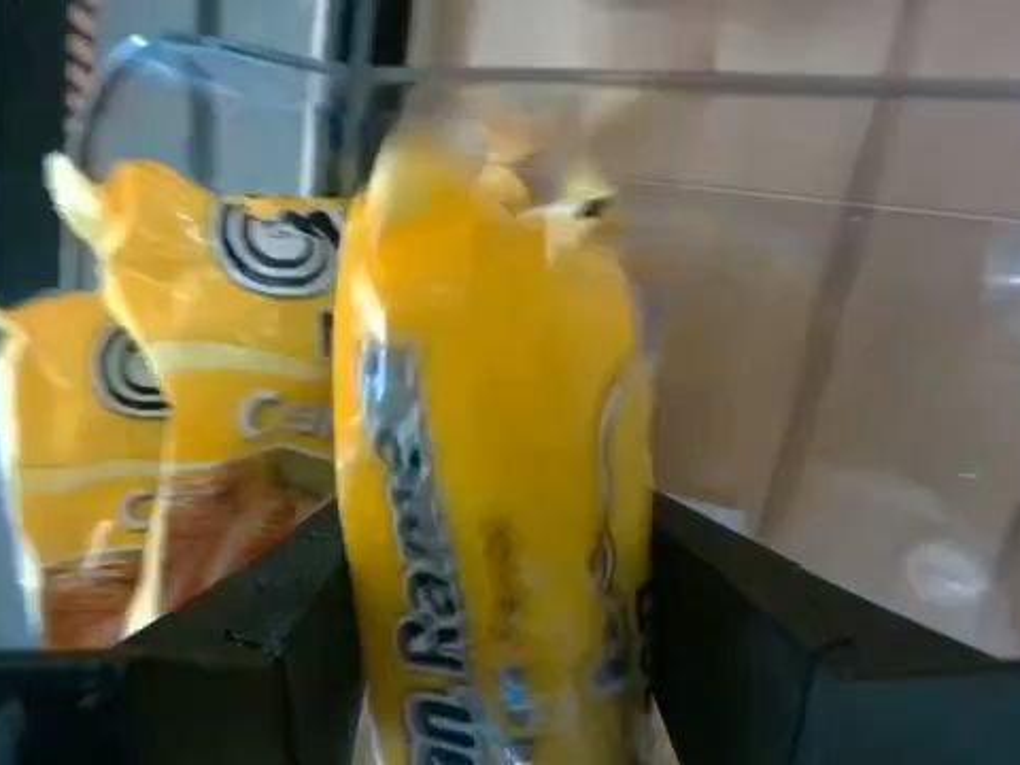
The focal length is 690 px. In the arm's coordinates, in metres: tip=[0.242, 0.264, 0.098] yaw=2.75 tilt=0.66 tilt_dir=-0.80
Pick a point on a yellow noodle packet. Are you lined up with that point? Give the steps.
Yellow noodle packet: pixel (496, 489)
Going straight down, the gripper lands at: (685, 426)
Offset right in the picture ≈ 0.017 m, after correcting for the viewing angle (in raw pixels, the point is left of the landing spot)
Offset up in the picture ≈ 0.012 m, after correcting for the viewing angle (in raw pixels, the point is below the landing spot)
Picture right, in the arm's axes = (cos(yaw), sin(yaw)) = (cos(2.75), sin(2.75)) = (-0.924, 0.382)
Picture up, in the arm's axes = (-sin(yaw), cos(yaw)) = (-0.382, -0.924)
Move = offset right × picture right + offset up × picture up = 0.017 × (-0.924, 0.382) + 0.012 × (-0.382, -0.924) = (-0.020, -0.005) m
Goal = tip + move = (0.242, 0.264) + (-0.020, -0.005) = (0.222, 0.259) m
Length of the move = √((-0.020)² + (-0.005)²) = 0.021 m
Lined up (within 0.02 m)? 0.021 ≥ 0.02, so no
